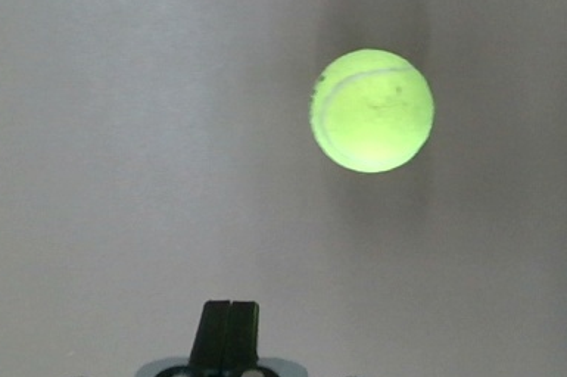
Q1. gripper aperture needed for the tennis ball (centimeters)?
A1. 6 cm.

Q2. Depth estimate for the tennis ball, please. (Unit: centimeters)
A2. 26 cm.

